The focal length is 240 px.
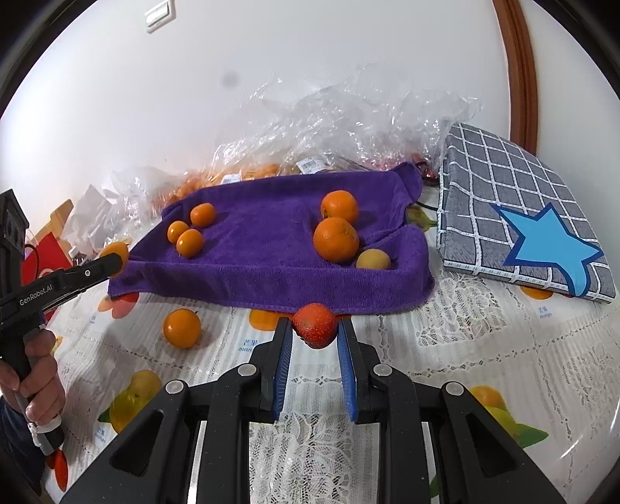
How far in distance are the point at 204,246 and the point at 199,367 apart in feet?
0.554

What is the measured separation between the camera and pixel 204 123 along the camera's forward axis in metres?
0.439

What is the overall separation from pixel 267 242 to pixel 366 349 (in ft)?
0.632

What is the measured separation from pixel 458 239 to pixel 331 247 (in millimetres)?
116

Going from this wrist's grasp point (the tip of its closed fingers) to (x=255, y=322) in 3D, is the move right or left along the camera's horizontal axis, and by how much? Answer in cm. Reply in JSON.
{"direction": "left", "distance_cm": 4.9}

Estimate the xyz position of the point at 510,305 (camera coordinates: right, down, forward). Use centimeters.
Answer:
(16.0, 3.4, 14.5)

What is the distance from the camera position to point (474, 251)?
0.171 meters

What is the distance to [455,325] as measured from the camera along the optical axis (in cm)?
14.9

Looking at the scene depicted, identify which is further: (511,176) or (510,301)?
(511,176)

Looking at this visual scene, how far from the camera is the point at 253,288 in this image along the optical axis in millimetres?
183

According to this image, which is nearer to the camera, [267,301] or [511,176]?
[267,301]

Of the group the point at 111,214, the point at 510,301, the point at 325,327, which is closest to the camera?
the point at 325,327

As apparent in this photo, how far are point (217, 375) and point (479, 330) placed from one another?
193mm

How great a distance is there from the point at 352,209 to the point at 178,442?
23.3 centimetres

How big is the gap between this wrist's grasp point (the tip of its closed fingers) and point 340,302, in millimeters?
44

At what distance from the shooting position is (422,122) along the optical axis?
264 millimetres

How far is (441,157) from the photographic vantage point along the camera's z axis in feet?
0.904

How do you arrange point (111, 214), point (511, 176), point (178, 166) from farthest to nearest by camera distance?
point (178, 166)
point (111, 214)
point (511, 176)

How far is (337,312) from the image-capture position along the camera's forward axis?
6.77 inches

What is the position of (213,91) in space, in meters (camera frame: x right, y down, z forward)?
(-0.223, -0.382, 0.392)

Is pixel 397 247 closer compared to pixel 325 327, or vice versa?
pixel 325 327

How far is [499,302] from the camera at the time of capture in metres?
0.149

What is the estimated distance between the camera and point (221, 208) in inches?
14.19

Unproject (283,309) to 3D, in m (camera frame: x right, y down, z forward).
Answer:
(-0.024, 0.035, 0.184)

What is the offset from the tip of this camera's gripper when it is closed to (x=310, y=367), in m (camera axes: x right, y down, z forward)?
(-0.003, 0.031, 0.017)

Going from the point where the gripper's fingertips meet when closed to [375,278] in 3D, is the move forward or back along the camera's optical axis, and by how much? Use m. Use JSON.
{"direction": "forward", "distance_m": 0.024}

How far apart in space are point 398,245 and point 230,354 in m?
0.165
